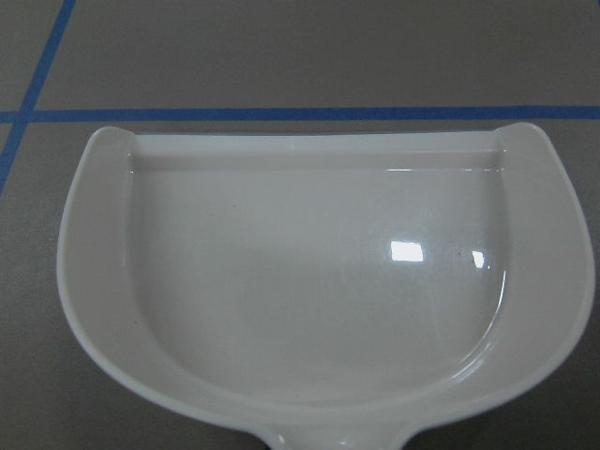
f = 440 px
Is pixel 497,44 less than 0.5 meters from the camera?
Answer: yes
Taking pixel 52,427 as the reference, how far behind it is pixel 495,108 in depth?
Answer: 0.065 meters
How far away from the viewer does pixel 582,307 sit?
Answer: 0.190 meters
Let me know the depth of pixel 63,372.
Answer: 0.215 meters
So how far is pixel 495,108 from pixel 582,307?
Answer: 0.134 meters
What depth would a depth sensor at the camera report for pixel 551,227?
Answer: 0.222 meters
